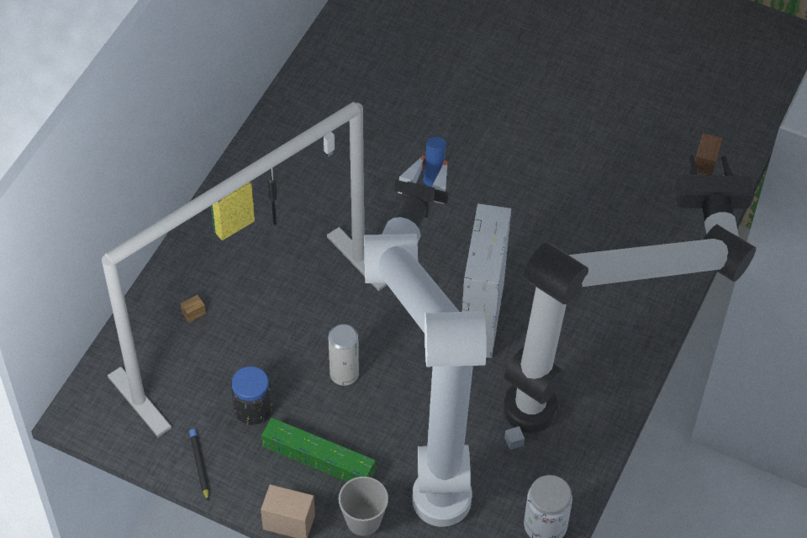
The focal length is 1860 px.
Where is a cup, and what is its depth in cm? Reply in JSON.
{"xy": [363, 504], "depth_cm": 325.3}
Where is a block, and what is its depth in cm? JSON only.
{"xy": [707, 154], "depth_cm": 339.5}
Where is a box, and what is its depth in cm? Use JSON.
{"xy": [316, 451], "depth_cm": 326.8}
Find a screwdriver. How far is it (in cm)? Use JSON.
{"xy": [272, 196], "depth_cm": 318.5}
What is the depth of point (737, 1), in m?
3.938
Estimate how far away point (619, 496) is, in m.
4.115
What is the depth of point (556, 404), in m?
3.342
